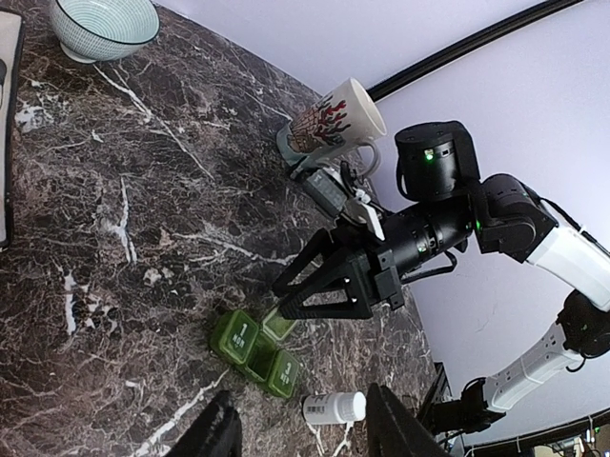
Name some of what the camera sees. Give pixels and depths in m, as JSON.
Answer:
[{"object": "white pill bottle", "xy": [335, 407], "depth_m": 0.277}, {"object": "lid", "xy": [277, 326], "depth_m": 0.283}, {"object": "box", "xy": [282, 374], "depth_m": 0.264}, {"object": "cream mug", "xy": [329, 120], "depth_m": 0.408}]

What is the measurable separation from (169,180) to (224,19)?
35.4 centimetres

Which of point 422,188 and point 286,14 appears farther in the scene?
point 286,14

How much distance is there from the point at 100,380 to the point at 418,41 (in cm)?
84.4

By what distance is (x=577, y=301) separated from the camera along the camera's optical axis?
0.334m

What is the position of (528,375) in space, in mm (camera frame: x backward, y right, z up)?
(-380, 356, -223)

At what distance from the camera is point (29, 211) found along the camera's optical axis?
0.538ft

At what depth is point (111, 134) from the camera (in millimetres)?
240

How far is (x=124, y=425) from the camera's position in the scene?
0.538ft

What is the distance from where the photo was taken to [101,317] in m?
0.185

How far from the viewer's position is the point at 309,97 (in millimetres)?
654

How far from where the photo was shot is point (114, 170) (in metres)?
0.233

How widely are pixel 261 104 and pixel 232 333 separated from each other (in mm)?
358

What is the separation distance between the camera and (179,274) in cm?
25.1

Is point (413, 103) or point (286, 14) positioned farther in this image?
point (413, 103)

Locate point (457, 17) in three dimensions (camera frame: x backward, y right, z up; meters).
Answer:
(-0.589, 0.374, 0.496)

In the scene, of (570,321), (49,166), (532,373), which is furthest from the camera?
(532,373)

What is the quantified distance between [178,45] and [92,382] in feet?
1.263
